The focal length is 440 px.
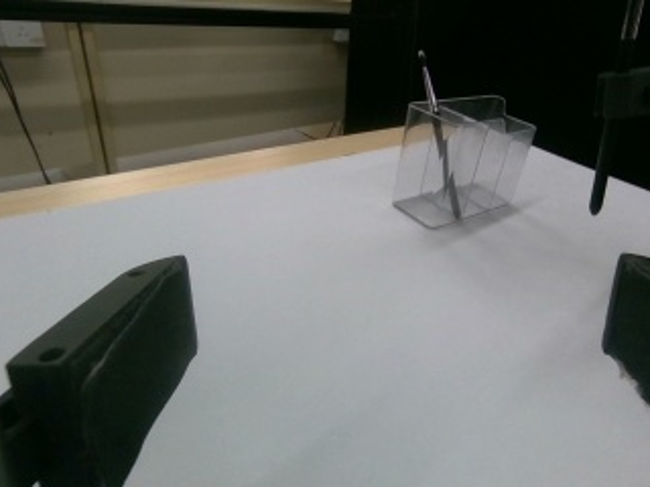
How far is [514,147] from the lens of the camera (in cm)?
40.5

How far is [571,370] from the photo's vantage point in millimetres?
268

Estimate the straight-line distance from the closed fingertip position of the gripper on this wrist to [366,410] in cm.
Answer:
14.6

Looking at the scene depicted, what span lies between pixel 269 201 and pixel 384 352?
202mm

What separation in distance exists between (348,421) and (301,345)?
0.189 ft

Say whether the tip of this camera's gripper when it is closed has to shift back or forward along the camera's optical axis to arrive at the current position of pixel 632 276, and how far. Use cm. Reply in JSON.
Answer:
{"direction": "back", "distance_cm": 3.4}

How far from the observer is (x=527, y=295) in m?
0.33

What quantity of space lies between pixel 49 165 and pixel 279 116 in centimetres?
79.5

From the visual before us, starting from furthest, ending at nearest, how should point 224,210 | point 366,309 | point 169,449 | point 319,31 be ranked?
point 319,31
point 224,210
point 366,309
point 169,449

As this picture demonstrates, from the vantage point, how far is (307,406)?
0.23 meters

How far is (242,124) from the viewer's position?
1.67 metres

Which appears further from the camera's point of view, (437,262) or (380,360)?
(437,262)

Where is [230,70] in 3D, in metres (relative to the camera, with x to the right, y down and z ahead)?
(-0.322, -0.599, 1.541)

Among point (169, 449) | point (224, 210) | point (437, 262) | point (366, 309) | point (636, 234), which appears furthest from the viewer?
point (636, 234)

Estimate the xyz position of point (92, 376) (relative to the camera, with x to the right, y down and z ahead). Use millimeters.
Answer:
(-31, 18, 61)

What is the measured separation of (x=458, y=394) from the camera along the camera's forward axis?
0.809ft

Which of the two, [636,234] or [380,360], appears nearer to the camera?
[380,360]

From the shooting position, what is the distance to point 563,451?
22.0 cm

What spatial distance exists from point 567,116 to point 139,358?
1147 millimetres

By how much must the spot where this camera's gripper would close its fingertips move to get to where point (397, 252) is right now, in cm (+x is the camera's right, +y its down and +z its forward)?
(4.3, 0.0, 25.1)

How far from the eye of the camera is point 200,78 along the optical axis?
149.4 cm

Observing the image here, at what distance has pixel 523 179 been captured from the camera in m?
0.52

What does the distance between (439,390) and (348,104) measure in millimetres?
1351

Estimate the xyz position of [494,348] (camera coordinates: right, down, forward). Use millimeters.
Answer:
(111, 68, 279)

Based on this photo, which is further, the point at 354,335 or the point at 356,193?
the point at 356,193

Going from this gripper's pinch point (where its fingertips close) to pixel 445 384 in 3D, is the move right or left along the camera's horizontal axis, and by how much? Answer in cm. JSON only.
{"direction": "right", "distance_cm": 5.3}

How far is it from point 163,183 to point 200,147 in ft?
3.98
